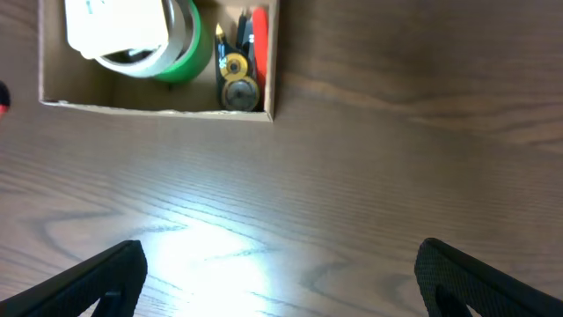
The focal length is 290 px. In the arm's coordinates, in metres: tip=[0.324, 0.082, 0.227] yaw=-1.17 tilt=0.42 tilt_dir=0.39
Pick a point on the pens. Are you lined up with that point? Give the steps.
Pens: at (251, 36)
Going straight down, the gripper lands at: (279, 184)
Error right in the picture ≈ -0.031 m
Error up in the picture ≈ 0.163 m
Picture right, in the arm's axes = (cos(yaw), sin(yaw)) = (cos(-1.17), sin(-1.17)) = (0.390, -0.921)
Picture up, in the arm's axes = (-sin(yaw), cos(yaw)) = (0.921, 0.390)
Move = error right × picture right + error up × picture up = -0.031 × (0.390, -0.921) + 0.163 × (0.921, 0.390) = (0.138, 0.092) m
New position = tip + move = (0.324, 0.082) + (0.138, 0.092) = (0.462, 0.174) m
Length of the move = √(0.138² + 0.092²) = 0.166 m
Lined up (within 0.02 m)? 0.166 ≥ 0.02, so no
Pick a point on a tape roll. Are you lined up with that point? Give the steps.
Tape roll: at (162, 61)
Going straight down, the gripper lands at: (279, 184)
Error right in the picture ≈ -0.107 m
Error up in the picture ≈ 0.120 m
Picture right, in the arm's axes = (cos(yaw), sin(yaw)) = (cos(-1.17), sin(-1.17)) = (0.390, -0.921)
Picture up, in the arm's axes = (-sin(yaw), cos(yaw)) = (0.921, 0.390)
Move = error right × picture right + error up × picture up = -0.107 × (0.390, -0.921) + 0.120 × (0.921, 0.390) = (0.069, 0.145) m
New position = tip + move = (0.324, 0.082) + (0.069, 0.145) = (0.393, 0.227) m
Length of the move = √(0.069² + 0.145²) = 0.161 m
Lined up (within 0.02 m)? 0.161 ≥ 0.02, so no
